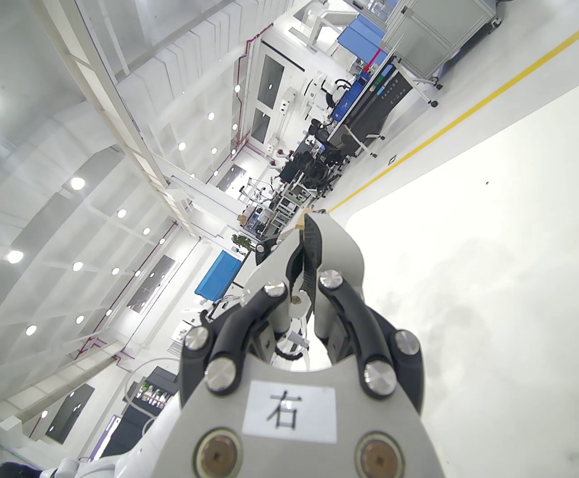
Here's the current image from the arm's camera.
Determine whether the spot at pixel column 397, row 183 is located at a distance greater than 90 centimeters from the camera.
Yep.
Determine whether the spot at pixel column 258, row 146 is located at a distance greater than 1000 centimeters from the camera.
Nope.
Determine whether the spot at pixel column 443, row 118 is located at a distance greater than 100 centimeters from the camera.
Yep.
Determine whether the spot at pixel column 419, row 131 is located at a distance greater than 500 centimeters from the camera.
Nope.
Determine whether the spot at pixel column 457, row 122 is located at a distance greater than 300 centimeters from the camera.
Nope.
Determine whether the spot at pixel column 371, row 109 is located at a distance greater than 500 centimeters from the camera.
Nope.
